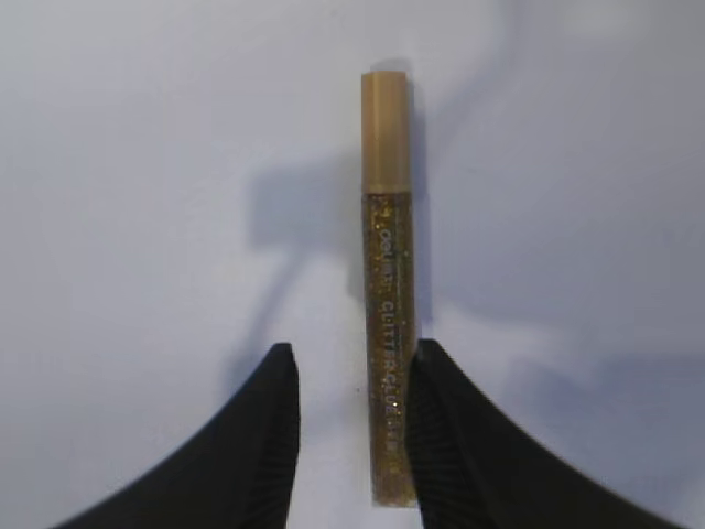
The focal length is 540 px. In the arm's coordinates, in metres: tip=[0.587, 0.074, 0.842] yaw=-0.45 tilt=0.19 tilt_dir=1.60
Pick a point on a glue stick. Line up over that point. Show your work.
Glue stick: at (384, 319)
Where the gripper would land: (358, 296)
Error right in the image ≈ 0.008 m
Error up in the image ≈ -0.005 m
Image right, in the arm's axes = (cos(yaw), sin(yaw)) = (cos(-0.45), sin(-0.45)) = (0.900, -0.435)
Image up, in the arm's axes = (-sin(yaw), cos(yaw)) = (0.435, 0.900)
Move = error right · image right + error up · image up = 0.008 · (0.900, -0.435) + (-0.005) · (0.435, 0.900) = (0.005, -0.008) m
Target = tip + move = (0.587, 0.074) + (0.005, -0.008) = (0.592, 0.066) m
Length of the move = √(0.005² + (-0.008)²) = 0.009 m
Lined up to begin with (within 0.02 m)? 0.009 < 0.02, so yes
